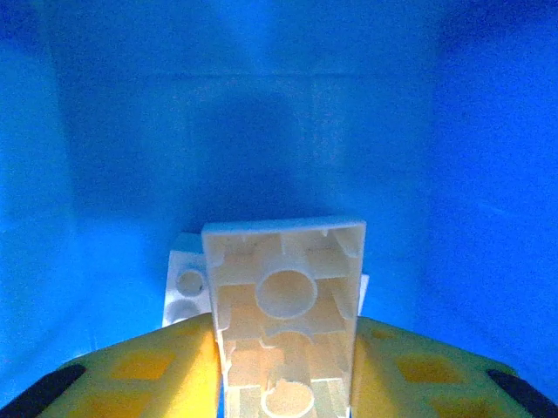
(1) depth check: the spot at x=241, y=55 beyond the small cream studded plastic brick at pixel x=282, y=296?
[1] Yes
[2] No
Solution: 1
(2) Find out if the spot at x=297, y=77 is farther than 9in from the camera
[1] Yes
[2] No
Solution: 2
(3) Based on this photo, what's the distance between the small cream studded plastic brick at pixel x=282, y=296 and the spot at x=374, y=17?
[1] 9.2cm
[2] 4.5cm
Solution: 1
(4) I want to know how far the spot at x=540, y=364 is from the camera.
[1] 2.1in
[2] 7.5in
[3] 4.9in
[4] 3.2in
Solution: 4
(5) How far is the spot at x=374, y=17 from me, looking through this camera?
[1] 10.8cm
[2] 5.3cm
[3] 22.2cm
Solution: 1
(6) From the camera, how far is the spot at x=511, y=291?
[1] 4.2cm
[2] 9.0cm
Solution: 2
